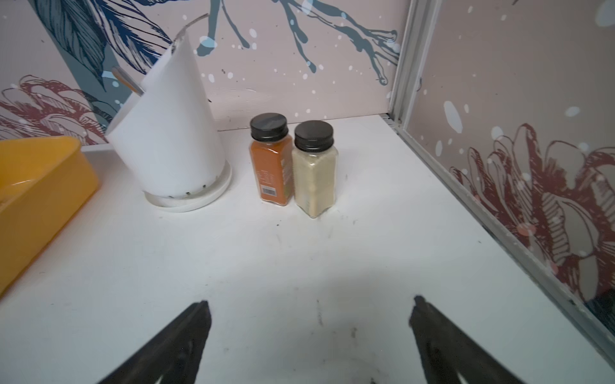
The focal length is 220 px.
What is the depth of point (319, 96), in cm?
52.3
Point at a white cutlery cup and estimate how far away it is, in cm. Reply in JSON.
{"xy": [173, 142], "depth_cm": 24.9}
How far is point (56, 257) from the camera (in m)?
0.24
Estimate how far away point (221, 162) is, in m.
0.32
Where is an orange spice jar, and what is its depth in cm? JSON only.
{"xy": [271, 162], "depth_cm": 25.9}
